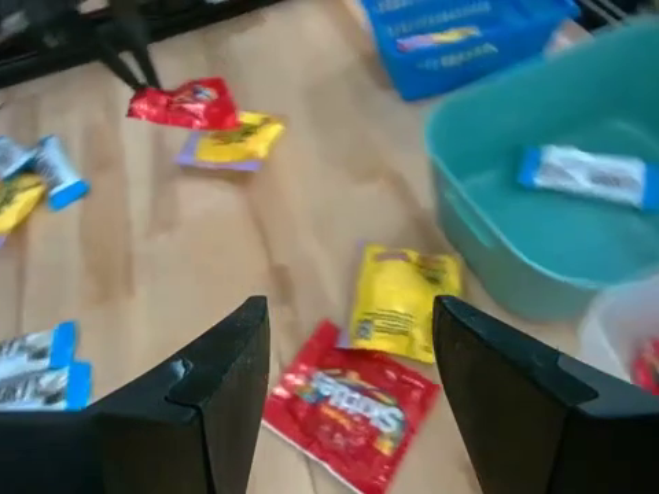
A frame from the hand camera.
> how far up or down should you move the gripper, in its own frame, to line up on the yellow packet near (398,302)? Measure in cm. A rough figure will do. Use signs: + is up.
-7
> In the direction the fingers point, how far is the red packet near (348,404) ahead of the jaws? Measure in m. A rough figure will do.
0.11
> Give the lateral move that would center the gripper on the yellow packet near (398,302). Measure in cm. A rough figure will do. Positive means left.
-4
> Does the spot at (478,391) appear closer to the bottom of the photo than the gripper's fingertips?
yes
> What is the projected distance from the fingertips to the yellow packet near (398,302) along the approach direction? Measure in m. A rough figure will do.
0.15
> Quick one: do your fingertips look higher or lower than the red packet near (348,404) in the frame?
higher
